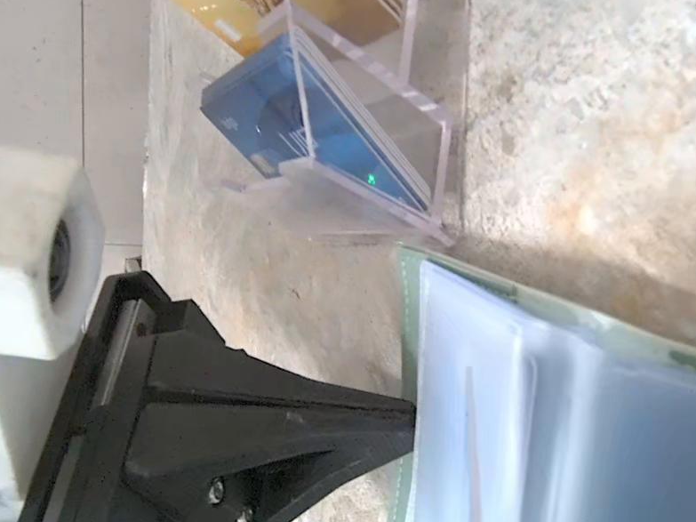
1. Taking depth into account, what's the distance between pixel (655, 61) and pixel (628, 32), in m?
approximately 0.010 metres
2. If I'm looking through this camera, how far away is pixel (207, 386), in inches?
approximately 7.1 inches
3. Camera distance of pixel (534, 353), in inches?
approximately 5.3 inches
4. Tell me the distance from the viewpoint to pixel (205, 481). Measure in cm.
approximately 17.2 centimetres
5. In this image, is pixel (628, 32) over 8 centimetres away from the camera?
yes
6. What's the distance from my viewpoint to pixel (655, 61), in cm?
approximately 11.8 centimetres
